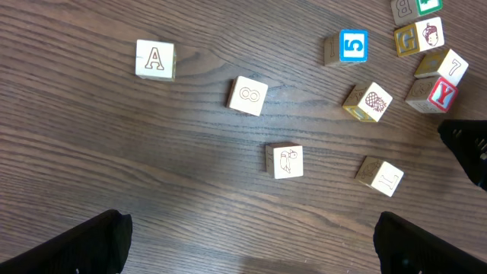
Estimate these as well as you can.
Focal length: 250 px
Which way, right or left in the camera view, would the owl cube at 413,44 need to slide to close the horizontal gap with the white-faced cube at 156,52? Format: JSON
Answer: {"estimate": "left"}
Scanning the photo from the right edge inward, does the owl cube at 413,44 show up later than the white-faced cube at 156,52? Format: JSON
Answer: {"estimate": "no"}
